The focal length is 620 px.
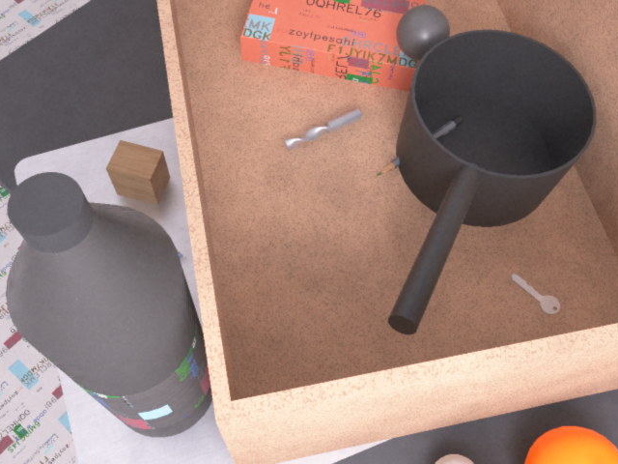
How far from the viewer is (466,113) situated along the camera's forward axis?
2.202 ft

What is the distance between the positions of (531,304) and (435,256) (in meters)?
0.164

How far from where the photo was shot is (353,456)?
0.514 meters

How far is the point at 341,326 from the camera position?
1.835 feet

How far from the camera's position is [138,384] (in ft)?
1.179

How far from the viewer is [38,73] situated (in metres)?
0.676

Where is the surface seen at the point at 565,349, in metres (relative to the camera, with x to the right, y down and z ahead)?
(0.138, 0.063, 0.333)

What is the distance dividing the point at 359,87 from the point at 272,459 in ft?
1.315

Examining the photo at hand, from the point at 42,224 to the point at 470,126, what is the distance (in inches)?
20.13

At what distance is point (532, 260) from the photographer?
599 mm

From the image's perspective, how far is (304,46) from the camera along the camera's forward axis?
2.160 feet

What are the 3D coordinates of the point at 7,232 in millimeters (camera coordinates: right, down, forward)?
(-753, 1, 1560)

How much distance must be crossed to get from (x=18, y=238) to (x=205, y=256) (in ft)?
4.521

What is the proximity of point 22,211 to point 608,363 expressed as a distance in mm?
363

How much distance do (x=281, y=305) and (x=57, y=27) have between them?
16.56 inches

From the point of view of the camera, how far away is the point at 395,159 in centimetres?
63.3

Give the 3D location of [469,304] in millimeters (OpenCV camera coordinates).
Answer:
(149, 67, 575)

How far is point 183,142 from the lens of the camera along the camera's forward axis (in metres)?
0.380
